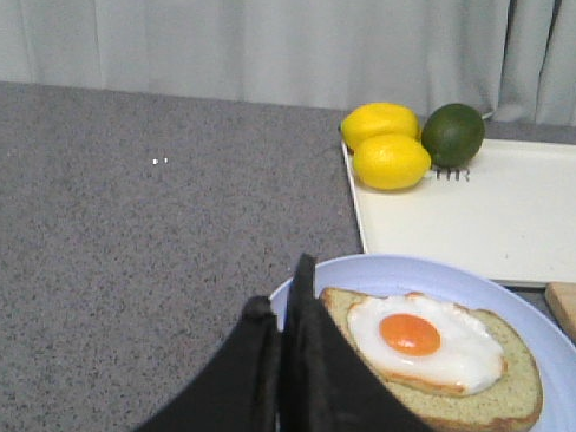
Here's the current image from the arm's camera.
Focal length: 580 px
the lime seen at column 453, row 128 how wide
(Unit: cm) Number only.
=> 6.6
Which of the bread or the white tray seen at column 535, row 215 is the shorter distance from the camera?
=> bread
